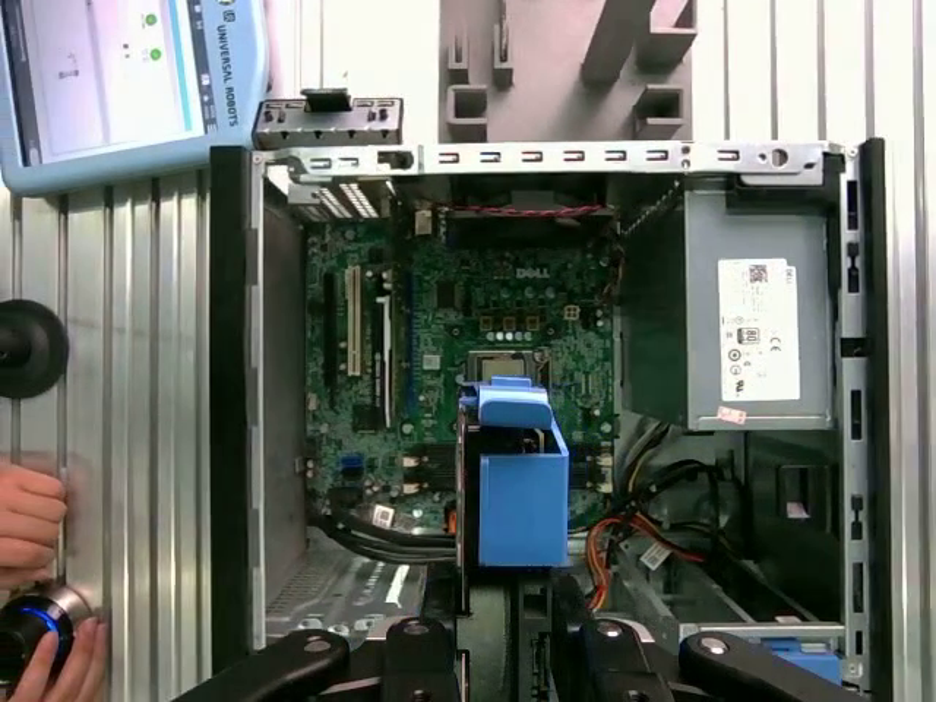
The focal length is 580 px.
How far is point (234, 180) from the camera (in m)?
0.308
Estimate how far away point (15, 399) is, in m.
0.485
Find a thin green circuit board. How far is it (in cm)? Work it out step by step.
Location: (417, 318)
Edges: (308, 375), (612, 372)
Size in the image = √((612 − 308)² + (375 − 372)²) = 304 px
Real size ≈ 24.1 cm
Distance from the camera = focal length × real size ÷ size in the image = 580 × 24.1 ÷ 304 = 46.0 cm
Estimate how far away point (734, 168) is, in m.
0.303
